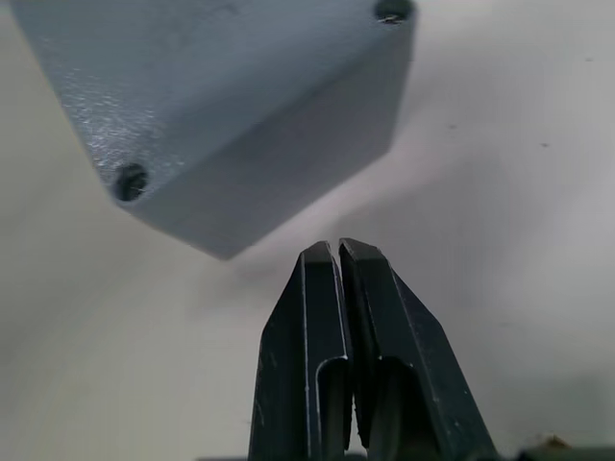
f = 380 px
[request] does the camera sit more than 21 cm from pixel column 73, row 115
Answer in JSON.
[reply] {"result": false}
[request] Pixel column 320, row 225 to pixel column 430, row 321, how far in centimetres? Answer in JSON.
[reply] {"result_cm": 7}
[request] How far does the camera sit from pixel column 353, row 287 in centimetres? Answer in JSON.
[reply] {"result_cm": 8}
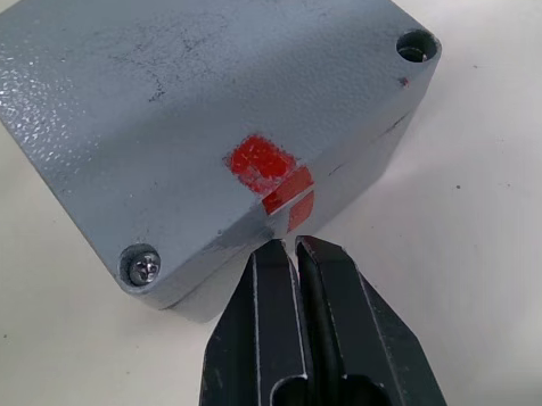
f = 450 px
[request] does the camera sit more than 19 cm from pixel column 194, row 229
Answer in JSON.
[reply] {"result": false}
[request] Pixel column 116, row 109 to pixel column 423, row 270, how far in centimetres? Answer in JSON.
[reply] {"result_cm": 10}
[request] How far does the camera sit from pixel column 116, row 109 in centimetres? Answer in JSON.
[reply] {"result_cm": 10}
